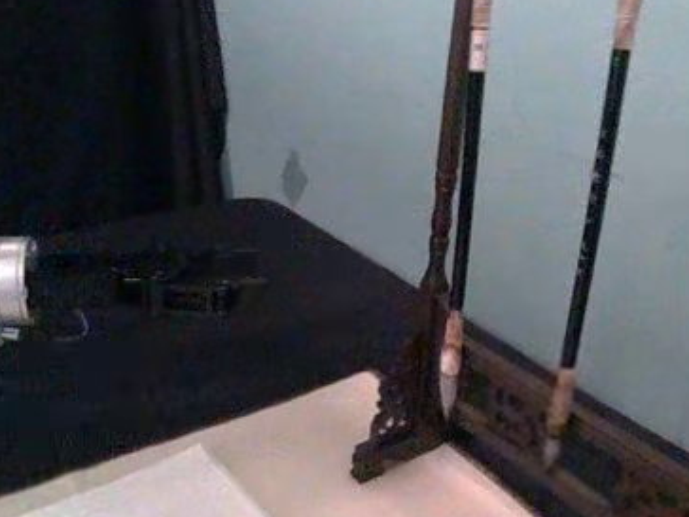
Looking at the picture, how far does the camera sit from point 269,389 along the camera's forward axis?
1.959ft

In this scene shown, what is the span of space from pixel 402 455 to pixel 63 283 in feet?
0.818

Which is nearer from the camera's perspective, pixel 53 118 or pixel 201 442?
pixel 201 442

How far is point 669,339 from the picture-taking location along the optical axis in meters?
0.521

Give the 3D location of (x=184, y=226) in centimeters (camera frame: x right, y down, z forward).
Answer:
(-19.8, -3.9, 93.1)

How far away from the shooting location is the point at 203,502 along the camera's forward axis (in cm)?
47.2

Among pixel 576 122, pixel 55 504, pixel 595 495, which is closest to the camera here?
pixel 595 495

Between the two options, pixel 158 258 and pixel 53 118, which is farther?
pixel 53 118

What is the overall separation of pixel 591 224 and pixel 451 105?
0.114 metres

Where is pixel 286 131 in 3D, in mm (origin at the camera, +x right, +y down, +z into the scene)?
(-72, -157, 949)

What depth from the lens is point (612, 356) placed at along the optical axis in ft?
1.869

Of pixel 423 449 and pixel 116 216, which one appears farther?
pixel 116 216

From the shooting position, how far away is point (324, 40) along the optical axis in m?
0.826

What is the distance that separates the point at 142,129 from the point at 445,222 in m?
0.743

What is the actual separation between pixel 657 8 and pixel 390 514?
0.362 metres

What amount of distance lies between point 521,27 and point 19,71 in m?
0.676

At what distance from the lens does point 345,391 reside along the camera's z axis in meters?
0.591

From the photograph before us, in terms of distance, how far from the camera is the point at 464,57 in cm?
39.9

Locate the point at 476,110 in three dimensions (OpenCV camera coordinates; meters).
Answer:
(0.068, -0.075, 0.389)

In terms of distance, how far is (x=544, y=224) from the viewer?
600 millimetres

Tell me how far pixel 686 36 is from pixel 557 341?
10.01 inches

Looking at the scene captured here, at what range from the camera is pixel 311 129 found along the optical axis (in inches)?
35.27

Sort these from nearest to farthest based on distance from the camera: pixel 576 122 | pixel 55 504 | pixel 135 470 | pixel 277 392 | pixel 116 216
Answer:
pixel 55 504 → pixel 135 470 → pixel 576 122 → pixel 277 392 → pixel 116 216
